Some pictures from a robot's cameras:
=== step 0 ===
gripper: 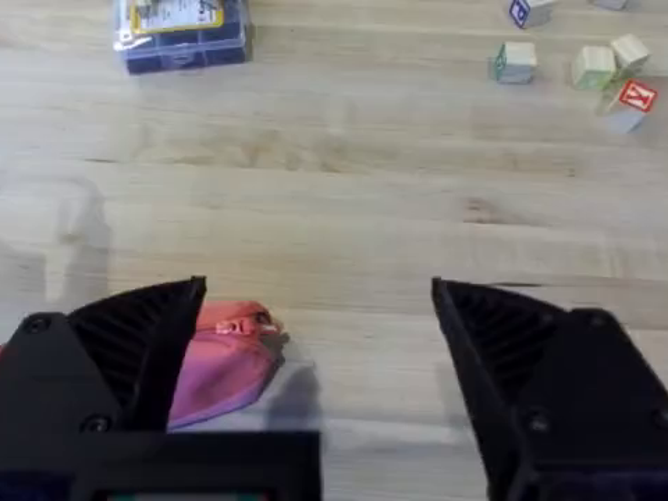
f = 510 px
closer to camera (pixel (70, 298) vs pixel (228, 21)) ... pixel (70, 298)
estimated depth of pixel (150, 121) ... 50.9 cm
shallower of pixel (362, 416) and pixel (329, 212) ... pixel (362, 416)
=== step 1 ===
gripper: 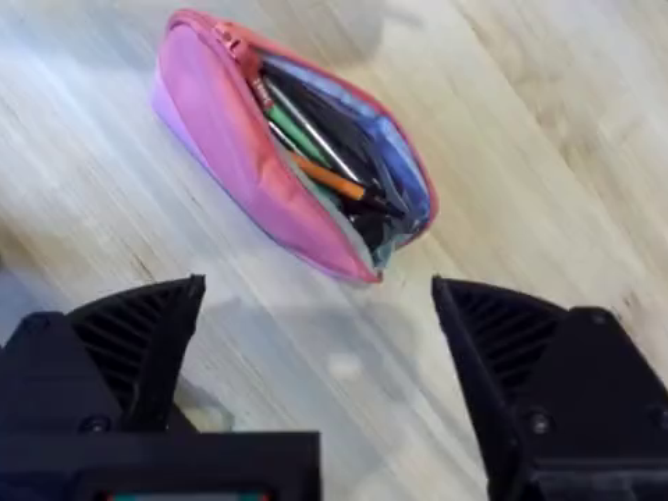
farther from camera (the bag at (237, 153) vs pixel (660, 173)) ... pixel (660, 173)
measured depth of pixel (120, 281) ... 38.1 cm
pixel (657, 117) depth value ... 46.9 cm
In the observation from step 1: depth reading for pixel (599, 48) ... 46.0 cm
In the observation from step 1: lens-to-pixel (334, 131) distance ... 37.2 cm
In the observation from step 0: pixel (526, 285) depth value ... 45.6 cm
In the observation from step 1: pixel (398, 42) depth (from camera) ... 42.5 cm
